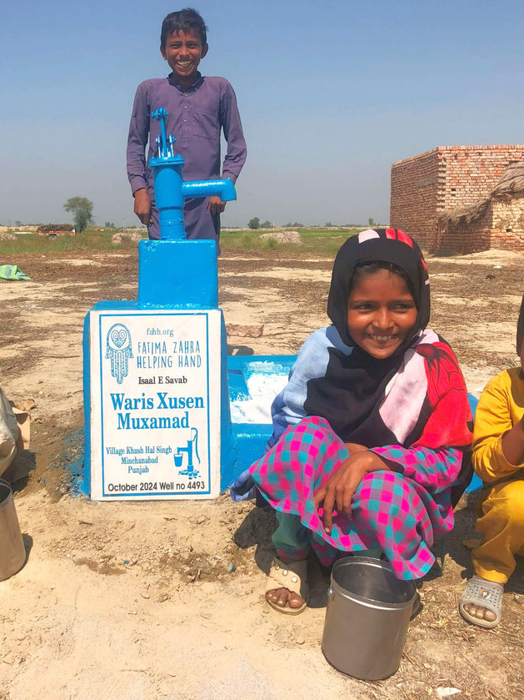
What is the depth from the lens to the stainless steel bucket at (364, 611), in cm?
157.0
